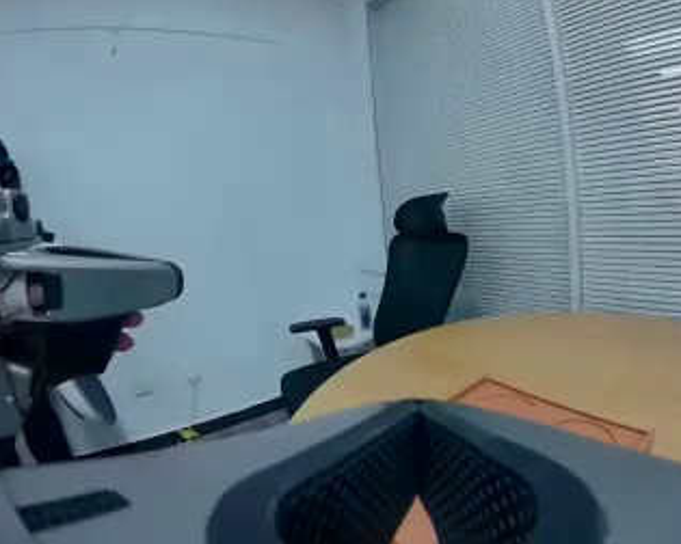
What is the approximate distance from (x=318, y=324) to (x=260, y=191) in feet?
2.750

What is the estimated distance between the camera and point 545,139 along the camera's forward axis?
929mm

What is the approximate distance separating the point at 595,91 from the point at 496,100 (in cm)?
41.4

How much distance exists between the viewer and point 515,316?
88.1 cm

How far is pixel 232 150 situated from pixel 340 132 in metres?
0.669

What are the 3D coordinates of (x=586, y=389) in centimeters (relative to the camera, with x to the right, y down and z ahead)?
(42.0, 22.3, 45.4)

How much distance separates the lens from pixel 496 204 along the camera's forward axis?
1.183 meters

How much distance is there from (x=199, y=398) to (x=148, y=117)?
148.5cm

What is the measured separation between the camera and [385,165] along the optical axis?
1.785 metres

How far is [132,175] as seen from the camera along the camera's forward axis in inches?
60.52

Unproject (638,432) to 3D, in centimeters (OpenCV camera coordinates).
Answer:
(31.2, 19.1, 24.5)

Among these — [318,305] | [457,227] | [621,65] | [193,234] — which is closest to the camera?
[621,65]

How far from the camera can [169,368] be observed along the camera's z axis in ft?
5.603

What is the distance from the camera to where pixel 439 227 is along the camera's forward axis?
1.183 m

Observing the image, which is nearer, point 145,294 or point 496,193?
point 145,294

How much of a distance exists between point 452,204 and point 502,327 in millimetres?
744

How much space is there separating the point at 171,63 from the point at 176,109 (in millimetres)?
256

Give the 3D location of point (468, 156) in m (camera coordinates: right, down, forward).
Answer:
(0.531, -0.500, 1.264)

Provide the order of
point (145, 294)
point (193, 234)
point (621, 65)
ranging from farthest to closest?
point (193, 234)
point (621, 65)
point (145, 294)

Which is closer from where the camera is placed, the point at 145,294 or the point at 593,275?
the point at 145,294

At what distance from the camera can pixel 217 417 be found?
6.061 ft

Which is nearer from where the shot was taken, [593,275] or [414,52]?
[593,275]

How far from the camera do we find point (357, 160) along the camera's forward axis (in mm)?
1989
